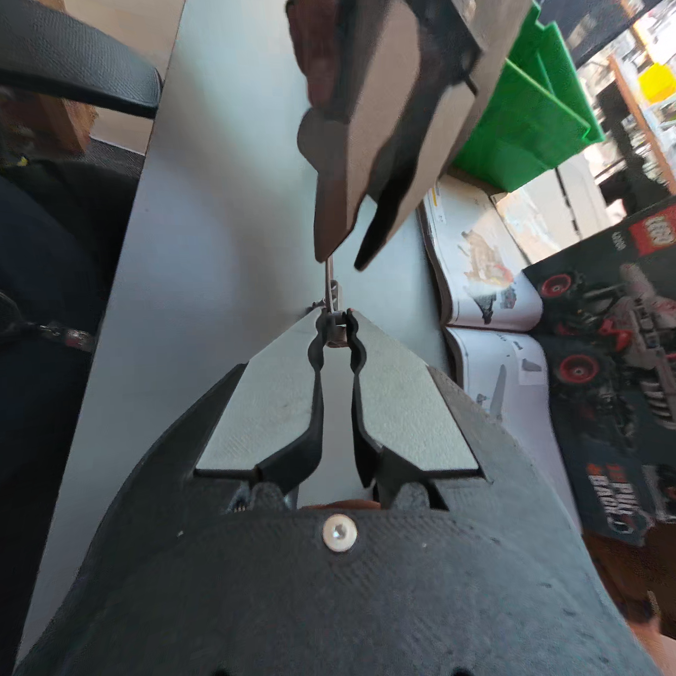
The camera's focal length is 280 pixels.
Please report the distance between the lens and the spot at pixel 29,495. Give it in inches.
Approximately 7.1 in.
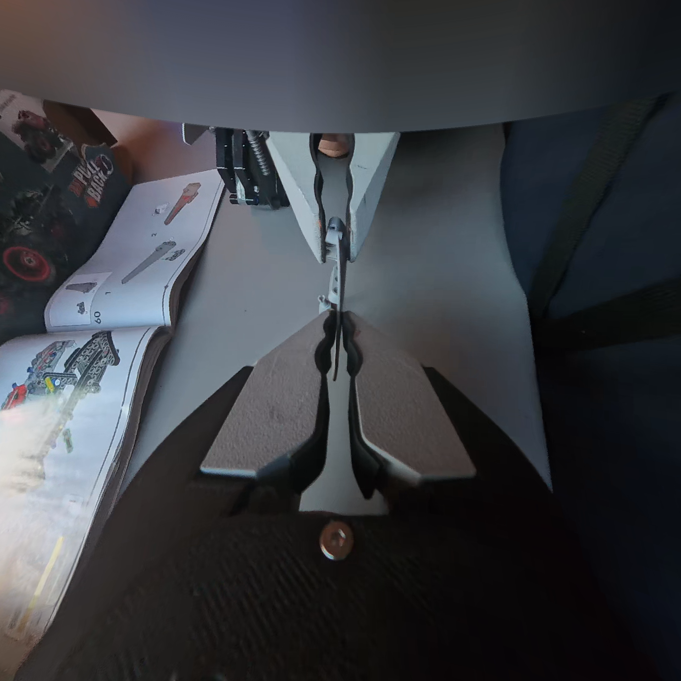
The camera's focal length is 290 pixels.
Please report the distance between the lens and the spot at pixel 260,151. Give it in inches.
Approximately 8.5 in.
